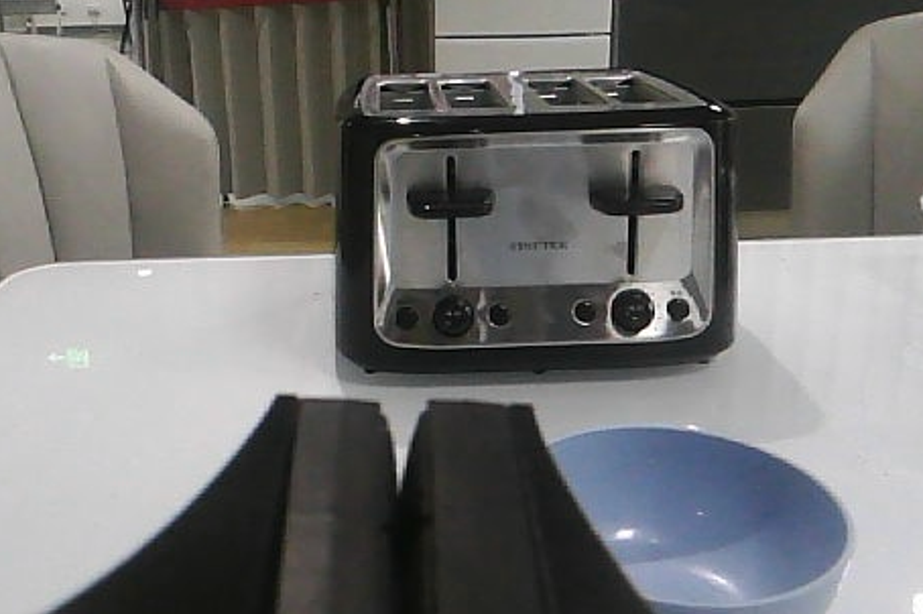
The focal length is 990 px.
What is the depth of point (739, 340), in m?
0.717
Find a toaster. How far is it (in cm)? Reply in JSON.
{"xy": [535, 220], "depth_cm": 62.9}
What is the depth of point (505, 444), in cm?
10.5
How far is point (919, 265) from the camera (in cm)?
86.8
